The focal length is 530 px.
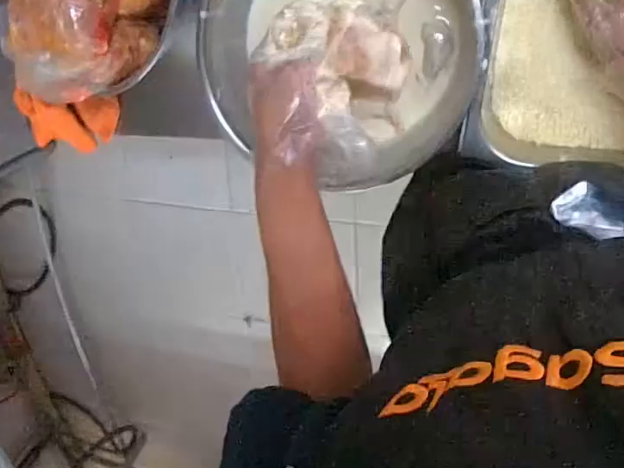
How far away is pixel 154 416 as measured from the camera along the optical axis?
2.24 meters

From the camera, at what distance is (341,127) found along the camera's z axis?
418mm

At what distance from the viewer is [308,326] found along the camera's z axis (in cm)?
42.6

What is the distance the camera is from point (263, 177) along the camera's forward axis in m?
0.41

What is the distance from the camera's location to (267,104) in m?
0.41

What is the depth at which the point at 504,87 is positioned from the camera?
0.49 m

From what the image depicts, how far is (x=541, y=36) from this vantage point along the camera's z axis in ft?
1.51

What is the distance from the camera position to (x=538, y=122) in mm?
496
